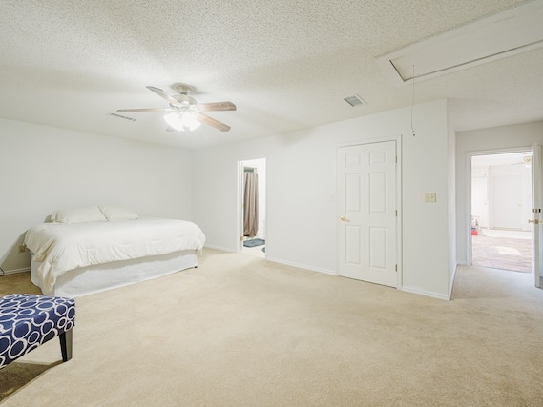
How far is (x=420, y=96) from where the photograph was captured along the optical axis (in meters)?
2.93

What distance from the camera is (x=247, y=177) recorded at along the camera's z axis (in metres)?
6.96

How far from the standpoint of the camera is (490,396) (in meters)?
1.51

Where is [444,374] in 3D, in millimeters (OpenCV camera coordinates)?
(1173, 1160, 1697)

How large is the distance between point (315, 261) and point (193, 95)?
9.96 ft

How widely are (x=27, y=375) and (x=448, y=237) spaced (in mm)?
4057

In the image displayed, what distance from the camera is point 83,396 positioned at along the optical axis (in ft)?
4.74

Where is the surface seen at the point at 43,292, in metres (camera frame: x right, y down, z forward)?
(-2.72, 1.06, 2.89)

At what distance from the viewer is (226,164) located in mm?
5529

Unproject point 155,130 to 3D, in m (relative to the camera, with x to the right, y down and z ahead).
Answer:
(-2.11, -1.33, 4.42)

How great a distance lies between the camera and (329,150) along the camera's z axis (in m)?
3.95

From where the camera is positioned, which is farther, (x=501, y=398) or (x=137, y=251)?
(x=137, y=251)

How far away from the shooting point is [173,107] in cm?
275

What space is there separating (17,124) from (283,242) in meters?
4.78

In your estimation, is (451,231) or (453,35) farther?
(451,231)

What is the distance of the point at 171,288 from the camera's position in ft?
10.5

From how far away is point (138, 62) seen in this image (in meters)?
2.18

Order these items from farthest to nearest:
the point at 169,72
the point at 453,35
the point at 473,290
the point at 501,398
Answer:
1. the point at 473,290
2. the point at 169,72
3. the point at 453,35
4. the point at 501,398

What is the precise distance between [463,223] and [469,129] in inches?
65.8

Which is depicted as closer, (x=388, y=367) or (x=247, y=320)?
(x=388, y=367)

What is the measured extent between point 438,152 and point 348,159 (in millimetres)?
1125

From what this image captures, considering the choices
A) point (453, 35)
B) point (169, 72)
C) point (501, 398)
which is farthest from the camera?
point (169, 72)

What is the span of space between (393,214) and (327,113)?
1676 mm
